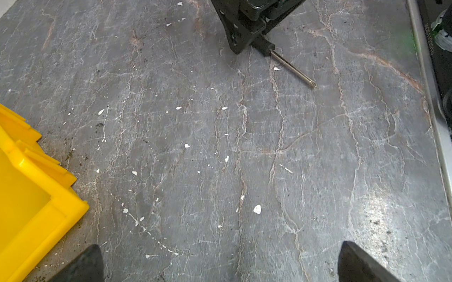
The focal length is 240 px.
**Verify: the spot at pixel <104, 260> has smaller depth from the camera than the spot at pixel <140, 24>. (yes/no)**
yes

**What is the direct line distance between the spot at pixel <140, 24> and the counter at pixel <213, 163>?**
~11 in

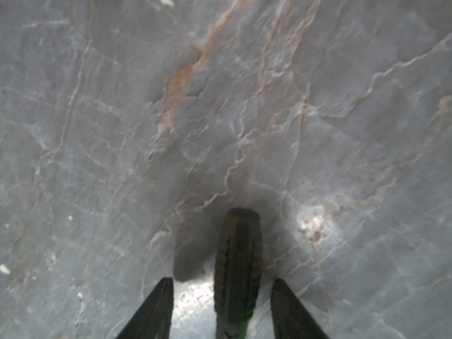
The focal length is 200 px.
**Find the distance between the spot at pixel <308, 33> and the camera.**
~3 in

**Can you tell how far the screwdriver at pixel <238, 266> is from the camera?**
~3 in

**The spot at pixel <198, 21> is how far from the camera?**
~3 in

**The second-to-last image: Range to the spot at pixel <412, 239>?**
~8 in

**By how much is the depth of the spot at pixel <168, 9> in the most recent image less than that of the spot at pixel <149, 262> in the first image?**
5 in

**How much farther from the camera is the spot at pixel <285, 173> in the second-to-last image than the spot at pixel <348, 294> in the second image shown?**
6 in

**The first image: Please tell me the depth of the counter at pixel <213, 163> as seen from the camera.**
~10 in

